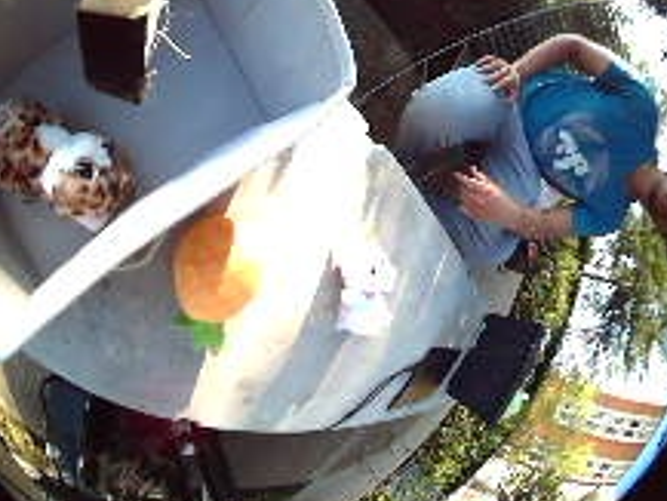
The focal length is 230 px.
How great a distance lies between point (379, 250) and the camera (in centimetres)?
37.2

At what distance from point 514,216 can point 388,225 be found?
0.337 m

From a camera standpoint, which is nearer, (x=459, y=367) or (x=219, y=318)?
(x=219, y=318)

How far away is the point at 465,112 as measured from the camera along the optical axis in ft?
1.342

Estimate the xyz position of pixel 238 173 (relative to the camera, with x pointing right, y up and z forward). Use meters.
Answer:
(-0.045, 0.035, 0.100)

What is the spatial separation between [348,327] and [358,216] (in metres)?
0.178

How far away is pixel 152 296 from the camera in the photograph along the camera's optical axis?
0.228 m

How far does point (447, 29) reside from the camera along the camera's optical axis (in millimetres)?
762

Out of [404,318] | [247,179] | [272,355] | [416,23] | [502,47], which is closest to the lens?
[247,179]

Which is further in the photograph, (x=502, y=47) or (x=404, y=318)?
(x=502, y=47)

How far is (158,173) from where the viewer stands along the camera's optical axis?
0.601 feet

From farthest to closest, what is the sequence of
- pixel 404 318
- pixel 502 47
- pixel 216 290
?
pixel 502 47 > pixel 404 318 > pixel 216 290

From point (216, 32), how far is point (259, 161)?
21.3cm

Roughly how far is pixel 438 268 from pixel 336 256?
13.74 inches

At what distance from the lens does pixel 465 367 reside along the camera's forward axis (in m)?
0.987

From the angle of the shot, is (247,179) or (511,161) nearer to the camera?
(247,179)

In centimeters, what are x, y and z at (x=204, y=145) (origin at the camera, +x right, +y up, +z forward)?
(-13.4, 10.2, 19.9)

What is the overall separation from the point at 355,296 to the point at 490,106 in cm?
51.0

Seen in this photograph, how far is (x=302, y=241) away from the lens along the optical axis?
1.058 ft

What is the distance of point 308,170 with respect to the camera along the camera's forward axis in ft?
0.971

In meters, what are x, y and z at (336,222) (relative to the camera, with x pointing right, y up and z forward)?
(0.005, 0.040, 0.348)

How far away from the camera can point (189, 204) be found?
91 mm

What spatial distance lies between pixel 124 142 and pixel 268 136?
0.545ft
